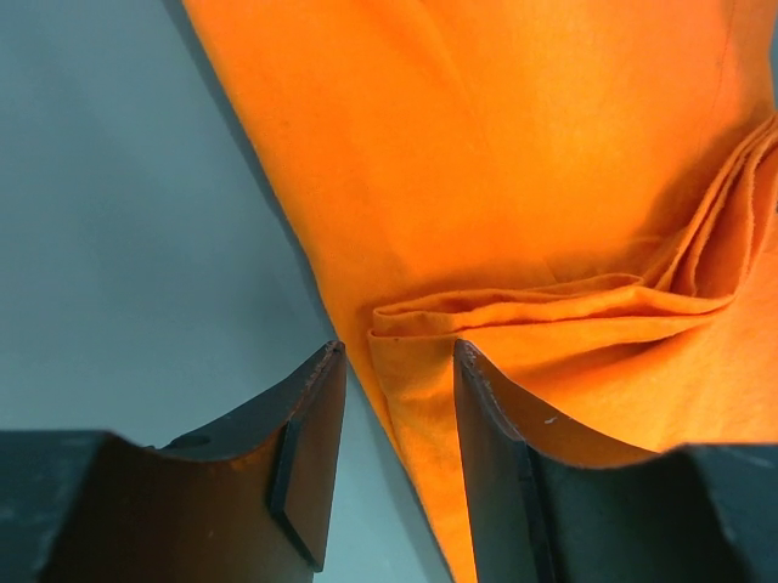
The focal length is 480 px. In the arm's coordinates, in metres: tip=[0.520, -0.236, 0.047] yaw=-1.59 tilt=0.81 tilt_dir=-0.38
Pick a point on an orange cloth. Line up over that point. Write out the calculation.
Orange cloth: pixel (536, 181)
Spot straight below the gripper: (389, 346)
Offset right in the image ≈ 0.058 m
Offset up in the image ≈ 0.055 m
Image right, in the arm's axes = (cos(yaw), sin(yaw)) = (cos(-1.59), sin(-1.59)) = (-0.019, -1.000)
Image up, in the arm's axes = (-sin(yaw), cos(yaw)) = (1.000, -0.019)
Move = offset right × image right + offset up × image up = 0.058 × (-0.019, -1.000) + 0.055 × (1.000, -0.019) = (0.054, -0.059) m
New position = tip + move = (0.520, -0.236) + (0.054, -0.059) = (0.574, -0.295) m
Distance to move = √(0.054² + (-0.059)²) = 0.080 m
Lined up to begin with (within 0.02 m)? 0.080 ≥ 0.02, so no
